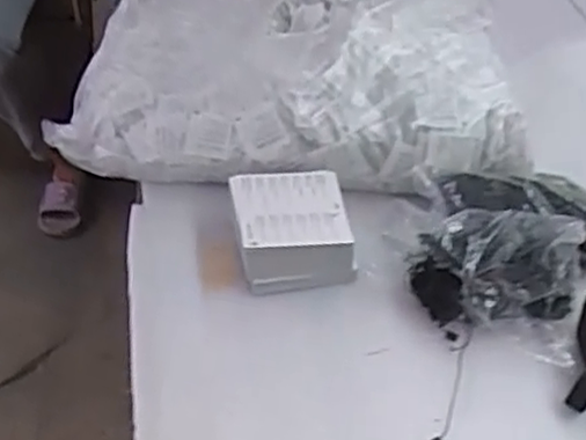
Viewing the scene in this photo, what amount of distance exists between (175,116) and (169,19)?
0.16 m

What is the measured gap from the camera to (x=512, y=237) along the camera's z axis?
0.64 meters

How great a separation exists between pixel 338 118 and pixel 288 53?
9.9 cm

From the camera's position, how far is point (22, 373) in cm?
160.3

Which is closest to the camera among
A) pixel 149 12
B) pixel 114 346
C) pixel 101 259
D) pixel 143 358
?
pixel 143 358

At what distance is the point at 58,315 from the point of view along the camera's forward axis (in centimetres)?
168.8

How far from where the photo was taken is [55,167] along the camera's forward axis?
76.66 inches

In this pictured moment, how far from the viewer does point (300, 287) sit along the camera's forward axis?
68.8 centimetres

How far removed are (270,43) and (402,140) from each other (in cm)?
16.7

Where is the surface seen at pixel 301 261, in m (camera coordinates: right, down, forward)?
(0.007, 0.034, 0.674)

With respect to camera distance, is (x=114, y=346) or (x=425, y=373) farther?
(x=114, y=346)

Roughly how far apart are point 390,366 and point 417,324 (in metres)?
0.06

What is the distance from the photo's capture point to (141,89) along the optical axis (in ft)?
2.58

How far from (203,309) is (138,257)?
3.00 inches

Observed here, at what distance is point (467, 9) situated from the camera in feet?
2.97

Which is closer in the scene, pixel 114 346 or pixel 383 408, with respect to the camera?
pixel 383 408

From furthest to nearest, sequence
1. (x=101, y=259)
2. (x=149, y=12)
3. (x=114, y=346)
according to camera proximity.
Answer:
(x=101, y=259), (x=114, y=346), (x=149, y=12)

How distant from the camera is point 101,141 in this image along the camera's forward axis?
758 mm

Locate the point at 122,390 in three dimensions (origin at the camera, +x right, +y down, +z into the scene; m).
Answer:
(-0.323, 0.324, 1.572)

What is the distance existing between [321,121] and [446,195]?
0.13 metres

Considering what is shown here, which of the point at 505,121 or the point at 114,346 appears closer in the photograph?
the point at 505,121

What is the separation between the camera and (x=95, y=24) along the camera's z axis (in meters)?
1.77

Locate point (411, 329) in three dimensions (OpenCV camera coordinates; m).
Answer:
(0.097, 0.089, 0.668)
